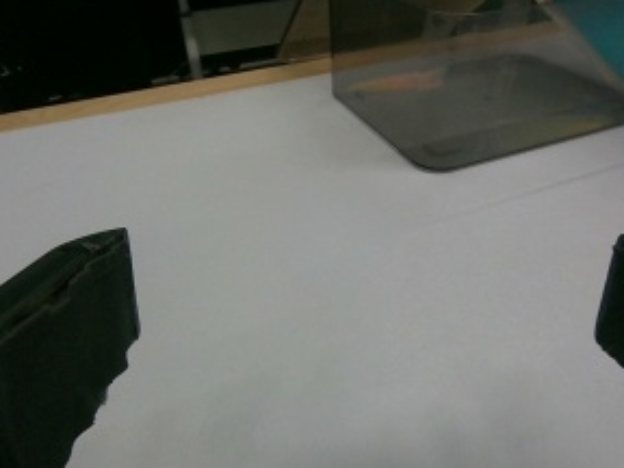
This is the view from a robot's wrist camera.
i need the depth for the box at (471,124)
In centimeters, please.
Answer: I'd estimate 29.1 cm.
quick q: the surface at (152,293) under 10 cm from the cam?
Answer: No.
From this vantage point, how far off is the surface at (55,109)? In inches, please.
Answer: It's roughly 18.4 in from the lens.
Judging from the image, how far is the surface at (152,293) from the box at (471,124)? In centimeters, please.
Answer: 21.1 cm
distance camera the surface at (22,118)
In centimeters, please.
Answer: 45.3 cm.
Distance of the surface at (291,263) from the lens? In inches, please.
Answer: It's 9.7 in away.
